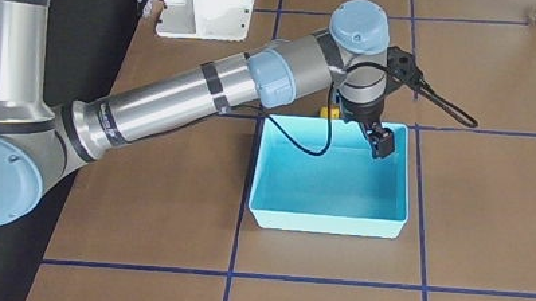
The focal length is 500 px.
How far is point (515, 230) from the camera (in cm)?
108.2
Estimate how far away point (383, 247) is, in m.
1.057
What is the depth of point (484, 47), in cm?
140.1
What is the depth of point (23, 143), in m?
0.579
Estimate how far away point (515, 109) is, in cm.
127.3
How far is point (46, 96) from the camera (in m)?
1.170
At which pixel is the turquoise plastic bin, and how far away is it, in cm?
(344, 190), 112.9 cm
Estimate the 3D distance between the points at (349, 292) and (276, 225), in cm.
21.0
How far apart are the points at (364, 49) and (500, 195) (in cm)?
65.2
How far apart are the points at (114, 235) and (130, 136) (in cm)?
42.5
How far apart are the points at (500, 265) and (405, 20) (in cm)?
75.4
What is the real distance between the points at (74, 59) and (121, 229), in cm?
49.9
